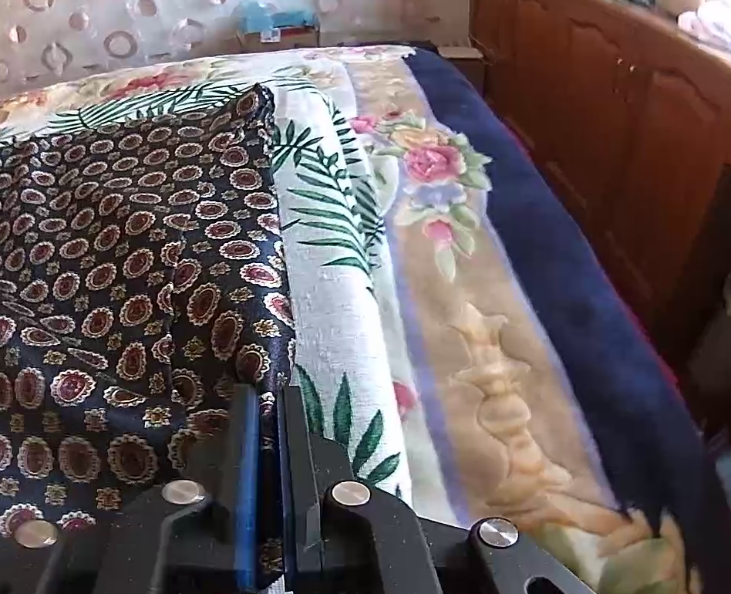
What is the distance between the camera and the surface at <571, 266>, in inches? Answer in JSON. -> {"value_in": 25.1}
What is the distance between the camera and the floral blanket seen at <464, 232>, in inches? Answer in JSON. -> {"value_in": 27.0}
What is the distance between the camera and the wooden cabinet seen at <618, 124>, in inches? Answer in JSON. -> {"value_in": 43.4}
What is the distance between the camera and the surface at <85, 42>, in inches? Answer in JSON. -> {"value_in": 64.2}
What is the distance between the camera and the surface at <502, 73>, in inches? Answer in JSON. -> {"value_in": 67.2}
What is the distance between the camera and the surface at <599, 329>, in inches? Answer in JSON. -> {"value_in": 22.1}
